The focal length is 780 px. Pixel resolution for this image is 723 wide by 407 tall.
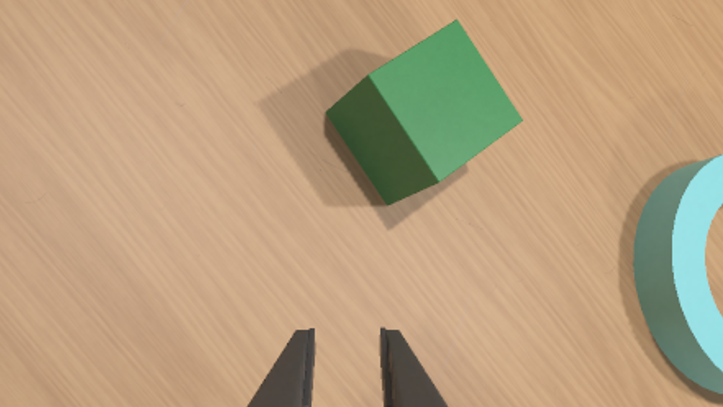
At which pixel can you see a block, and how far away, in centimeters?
[423, 114], 27.9 centimeters

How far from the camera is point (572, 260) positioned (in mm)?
347

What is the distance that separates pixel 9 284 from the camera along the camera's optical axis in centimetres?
25.9

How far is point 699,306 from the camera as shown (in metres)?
0.338

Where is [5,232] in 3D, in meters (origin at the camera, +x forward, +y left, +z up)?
(0.262, 0.120, -0.010)

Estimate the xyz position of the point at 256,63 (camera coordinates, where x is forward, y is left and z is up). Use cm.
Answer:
(30.8, 4.1, 5.5)

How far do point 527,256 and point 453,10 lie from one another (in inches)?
4.47

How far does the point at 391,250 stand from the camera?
1.032 feet

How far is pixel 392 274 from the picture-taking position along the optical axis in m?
0.313

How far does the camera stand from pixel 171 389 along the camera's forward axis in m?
0.273

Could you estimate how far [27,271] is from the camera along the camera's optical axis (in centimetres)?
26.2

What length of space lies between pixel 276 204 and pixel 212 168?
2.8 centimetres

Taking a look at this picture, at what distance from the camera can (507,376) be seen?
1.062ft

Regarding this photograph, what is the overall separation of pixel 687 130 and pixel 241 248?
9.19 inches
